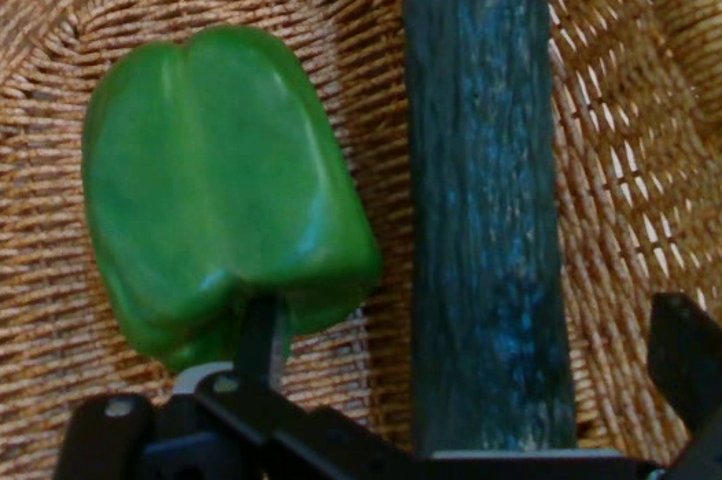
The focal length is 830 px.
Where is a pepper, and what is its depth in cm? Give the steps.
Pixel: (224, 203)
Edge pixels: (89, 231), (341, 155)
Size in pixels = √((341 − 89)² + (231 − 155)²) = 263 px
Physical size ≈ 6.5 cm
Depth = focal length × physical size / size in pixels = 830 × 6.5 / 263 = 20.5 cm
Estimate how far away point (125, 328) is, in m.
0.201
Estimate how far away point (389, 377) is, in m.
0.242
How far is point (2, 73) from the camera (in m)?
0.270
